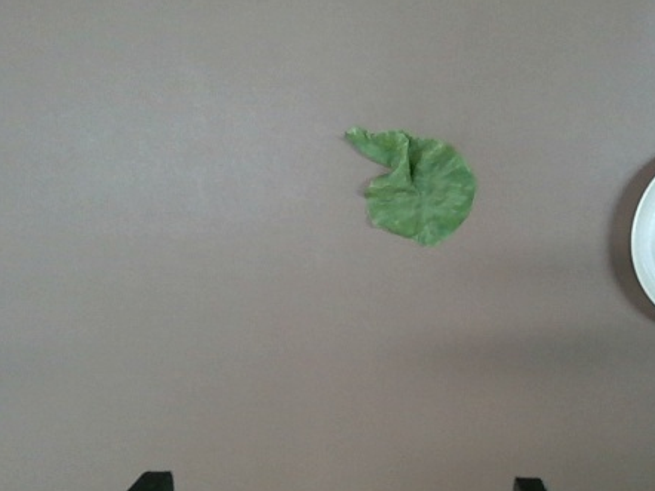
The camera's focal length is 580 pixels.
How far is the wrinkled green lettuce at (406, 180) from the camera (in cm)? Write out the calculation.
Physical size: about 10.1 cm
Opposite edges: (393, 233), (417, 137)
Size in pixels = sqrt((417 - 393)^2 + (233 - 137)^2) = 99 px
Depth = focal length * physical size / size in pixels = 580 * 10.1 / 99 = 59.2 cm
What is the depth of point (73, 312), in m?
0.612
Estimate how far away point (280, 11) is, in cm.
56.8
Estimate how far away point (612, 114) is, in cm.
58.3
